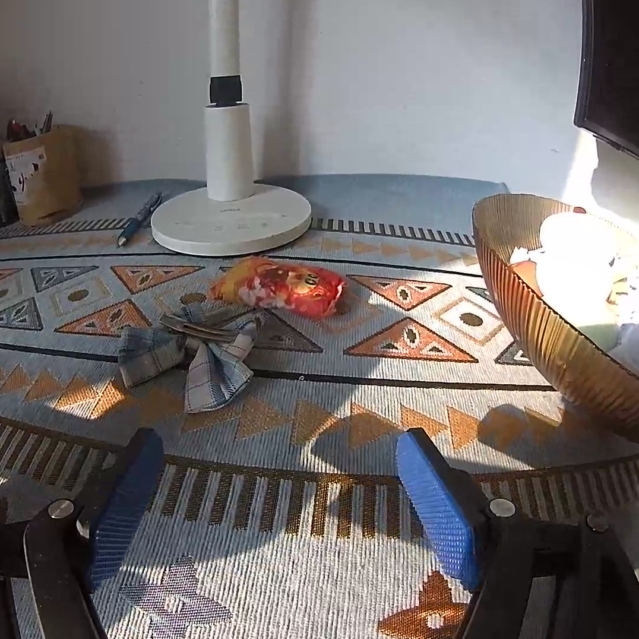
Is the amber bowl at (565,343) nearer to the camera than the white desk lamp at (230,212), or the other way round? That would be the amber bowl.
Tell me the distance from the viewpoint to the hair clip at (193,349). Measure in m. Depth: 0.203 m.
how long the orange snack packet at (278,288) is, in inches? About 3.2 in.
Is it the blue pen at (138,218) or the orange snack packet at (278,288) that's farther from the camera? The blue pen is deeper.
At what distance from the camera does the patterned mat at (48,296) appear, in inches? 10.4 in, roughly.
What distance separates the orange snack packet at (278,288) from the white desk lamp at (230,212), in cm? Approximately 14.1 cm.
